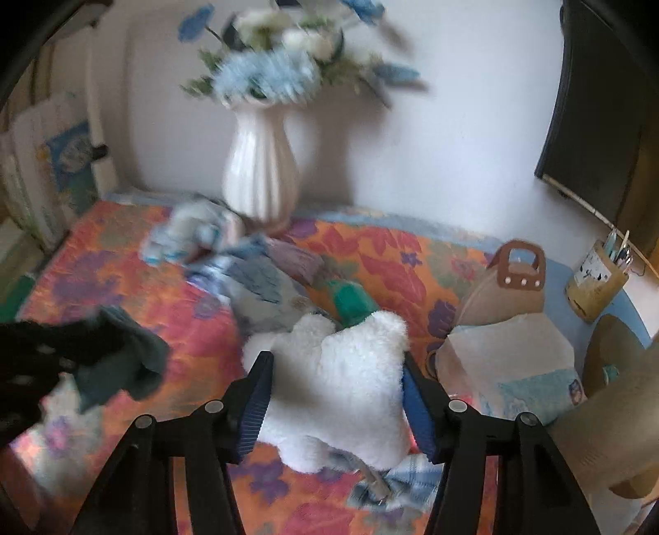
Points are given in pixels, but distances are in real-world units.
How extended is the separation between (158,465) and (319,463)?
7.9 cm

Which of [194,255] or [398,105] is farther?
[398,105]

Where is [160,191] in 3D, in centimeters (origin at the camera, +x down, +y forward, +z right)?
(-20.0, 39.3, -34.3)

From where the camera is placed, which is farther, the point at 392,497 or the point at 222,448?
the point at 392,497

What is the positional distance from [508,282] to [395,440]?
0.173 m

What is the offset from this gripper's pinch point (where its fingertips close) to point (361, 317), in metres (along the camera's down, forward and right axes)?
(-0.017, 0.056, 0.020)

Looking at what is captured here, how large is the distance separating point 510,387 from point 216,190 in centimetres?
48.0

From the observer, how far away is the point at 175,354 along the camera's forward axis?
0.180 meters

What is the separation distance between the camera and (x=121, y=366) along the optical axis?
95mm

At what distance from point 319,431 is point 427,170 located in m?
0.375

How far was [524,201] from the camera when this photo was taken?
0.333 m

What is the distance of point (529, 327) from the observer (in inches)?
6.48

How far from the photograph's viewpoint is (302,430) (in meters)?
0.101

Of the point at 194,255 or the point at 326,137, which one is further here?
the point at 326,137

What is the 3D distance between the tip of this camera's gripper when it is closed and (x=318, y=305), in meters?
0.110

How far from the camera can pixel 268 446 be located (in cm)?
14.3

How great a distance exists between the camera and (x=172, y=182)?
38.2 cm

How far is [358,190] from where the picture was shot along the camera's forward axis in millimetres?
380

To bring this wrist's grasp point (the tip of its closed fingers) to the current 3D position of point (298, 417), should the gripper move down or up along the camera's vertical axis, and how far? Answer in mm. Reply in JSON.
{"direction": "down", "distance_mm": 20}

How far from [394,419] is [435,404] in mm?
23

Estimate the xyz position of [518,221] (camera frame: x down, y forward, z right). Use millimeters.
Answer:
(-130, 363, 342)

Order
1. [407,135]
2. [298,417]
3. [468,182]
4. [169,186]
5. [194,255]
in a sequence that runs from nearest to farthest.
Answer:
[298,417], [194,255], [407,135], [468,182], [169,186]

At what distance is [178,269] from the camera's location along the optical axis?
247 mm

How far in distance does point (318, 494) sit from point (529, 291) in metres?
0.239

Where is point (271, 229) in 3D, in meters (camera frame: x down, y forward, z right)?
(-0.076, 0.300, -0.075)

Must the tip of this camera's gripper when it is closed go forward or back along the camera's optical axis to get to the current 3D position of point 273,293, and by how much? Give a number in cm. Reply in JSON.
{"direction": "forward", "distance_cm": 6.1}

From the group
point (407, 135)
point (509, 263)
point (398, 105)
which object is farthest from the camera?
point (407, 135)
